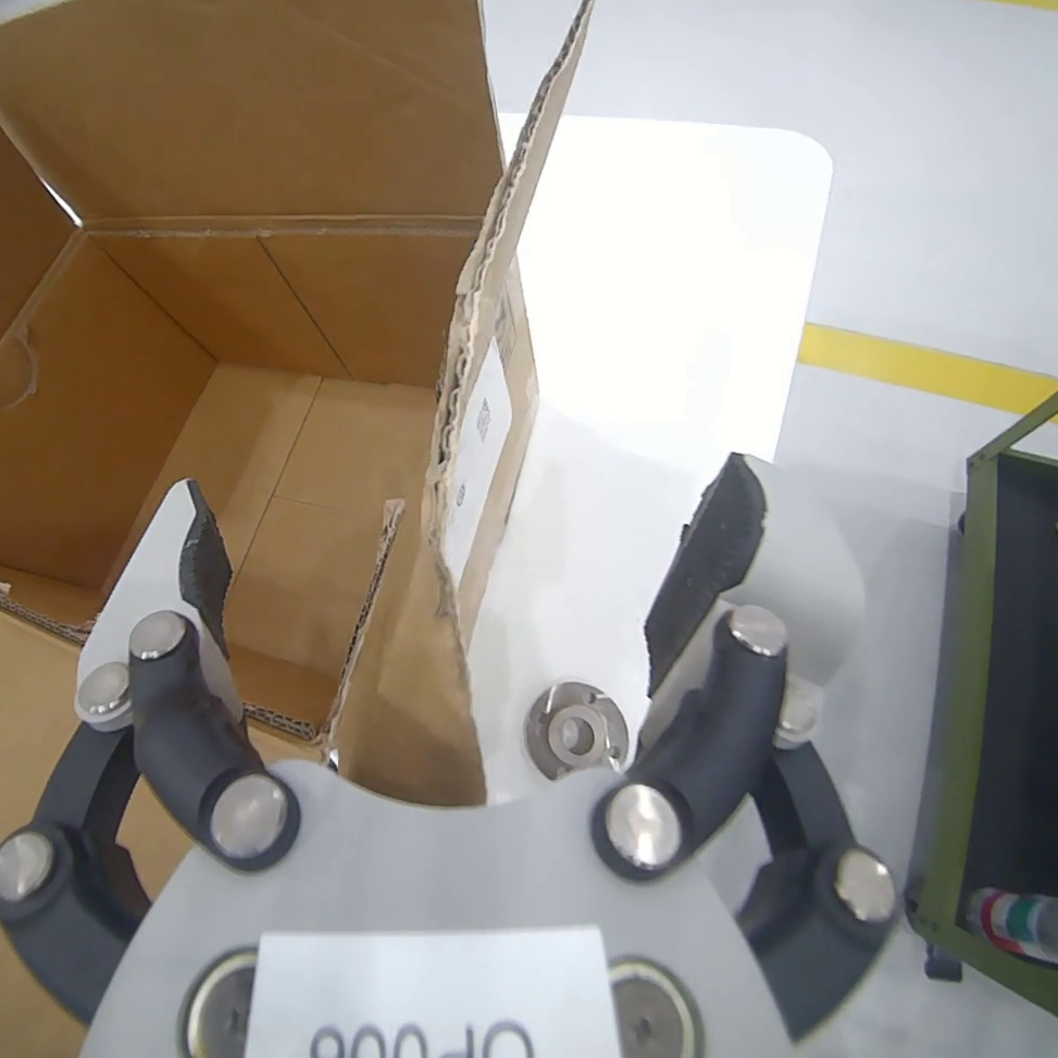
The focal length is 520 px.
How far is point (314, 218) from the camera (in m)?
0.286
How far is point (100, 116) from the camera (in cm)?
26.5
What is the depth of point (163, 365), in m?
0.431
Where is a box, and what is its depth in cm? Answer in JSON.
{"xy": [266, 135], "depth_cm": 24.9}
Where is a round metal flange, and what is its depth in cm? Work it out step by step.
Pixel: (576, 729)
Edges: (525, 736), (624, 719)
Span in the image = √((624 - 525)² + (736 - 719)²) = 100 px
Real span ≈ 5.9 cm
Depth = focal length · real span / span in the image = 520 · 5.9 / 100 = 30.7 cm
